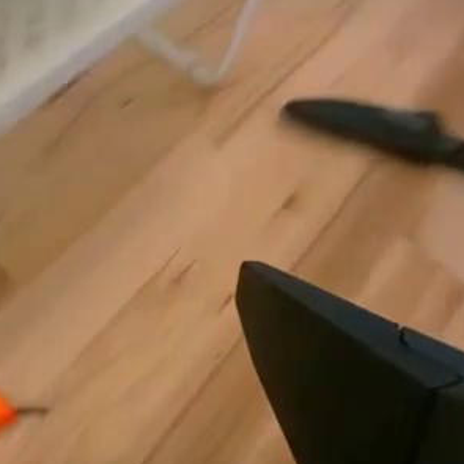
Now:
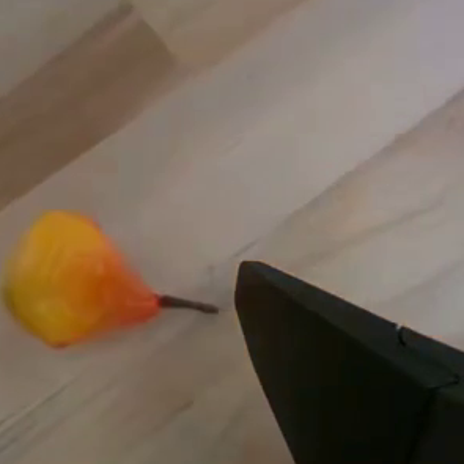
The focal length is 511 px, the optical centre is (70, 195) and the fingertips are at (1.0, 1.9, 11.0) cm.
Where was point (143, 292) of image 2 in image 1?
[7, 406]
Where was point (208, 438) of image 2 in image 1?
out of view
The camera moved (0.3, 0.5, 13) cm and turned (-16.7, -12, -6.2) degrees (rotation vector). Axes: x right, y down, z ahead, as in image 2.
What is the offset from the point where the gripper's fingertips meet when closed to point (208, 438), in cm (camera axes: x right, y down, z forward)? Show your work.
In image 1: out of view, so can't triangulate
Depth ~ 11.8 cm
Right of the camera = (x - centre x) * depth / focal length = (208 - 70) * 11.8 / 511 = 3.2 cm
Down from the camera = (y - centre y) * depth / focal length = (438 - 195) * 11.8 / 511 = 5.6 cm
From the fingertips = (right, down, depth) - fingertips = (3.2, 5.6, 11.8) - (1.0, 1.9, 11.0) = (2.2, 3.7, 0.8) cm
Would the fingertips close on that exact spot? no
